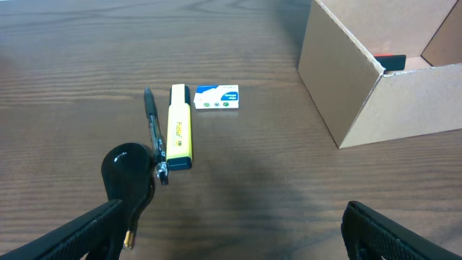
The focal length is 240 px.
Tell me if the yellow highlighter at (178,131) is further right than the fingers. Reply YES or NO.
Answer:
NO
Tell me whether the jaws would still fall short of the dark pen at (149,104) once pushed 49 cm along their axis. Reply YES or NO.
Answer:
NO
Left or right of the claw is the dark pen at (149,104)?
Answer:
left
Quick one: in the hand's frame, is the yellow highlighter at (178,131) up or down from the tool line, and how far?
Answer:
down 3.8 cm
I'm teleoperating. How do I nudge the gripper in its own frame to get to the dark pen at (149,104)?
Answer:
left 10.1 cm, down 2.4 cm and forward 19.7 cm
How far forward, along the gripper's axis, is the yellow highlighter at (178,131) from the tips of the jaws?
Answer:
approximately 15.2 cm
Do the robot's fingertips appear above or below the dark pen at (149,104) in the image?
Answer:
below
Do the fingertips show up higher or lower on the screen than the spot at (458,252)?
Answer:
higher
